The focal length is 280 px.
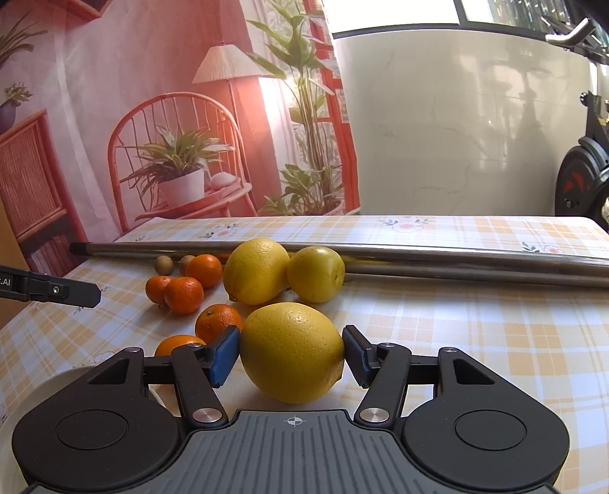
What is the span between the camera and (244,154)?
835 mm

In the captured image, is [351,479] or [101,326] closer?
[351,479]

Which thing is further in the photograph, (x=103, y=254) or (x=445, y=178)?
(x=445, y=178)

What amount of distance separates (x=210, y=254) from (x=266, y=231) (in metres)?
0.123

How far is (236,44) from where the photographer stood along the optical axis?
2.228ft

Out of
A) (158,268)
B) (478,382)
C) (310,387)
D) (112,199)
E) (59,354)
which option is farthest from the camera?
(112,199)

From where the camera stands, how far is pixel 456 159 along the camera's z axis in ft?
3.416

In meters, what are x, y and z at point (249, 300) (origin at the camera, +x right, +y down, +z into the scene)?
(-0.034, 0.028, 0.229)

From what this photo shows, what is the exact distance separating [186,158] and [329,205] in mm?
580

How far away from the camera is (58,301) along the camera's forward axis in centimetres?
14.5

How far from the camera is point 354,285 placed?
0.248 metres

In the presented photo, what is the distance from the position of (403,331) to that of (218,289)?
0.186 m

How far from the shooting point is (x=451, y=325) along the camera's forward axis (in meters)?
0.178

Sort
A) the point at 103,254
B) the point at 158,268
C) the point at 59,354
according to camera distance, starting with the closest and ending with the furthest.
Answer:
the point at 59,354 → the point at 158,268 → the point at 103,254

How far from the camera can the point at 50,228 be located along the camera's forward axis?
0.546m

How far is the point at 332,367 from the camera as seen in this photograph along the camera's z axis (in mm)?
118

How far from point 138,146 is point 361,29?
1.157 m

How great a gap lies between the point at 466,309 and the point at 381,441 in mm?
179

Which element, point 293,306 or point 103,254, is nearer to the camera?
point 293,306

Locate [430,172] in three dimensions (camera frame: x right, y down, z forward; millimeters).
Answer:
(624, -420, 1123)

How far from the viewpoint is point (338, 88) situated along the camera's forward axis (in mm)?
952

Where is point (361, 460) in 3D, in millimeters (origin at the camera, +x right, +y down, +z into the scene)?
(13, 37, 44)

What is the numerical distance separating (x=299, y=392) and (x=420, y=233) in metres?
0.261
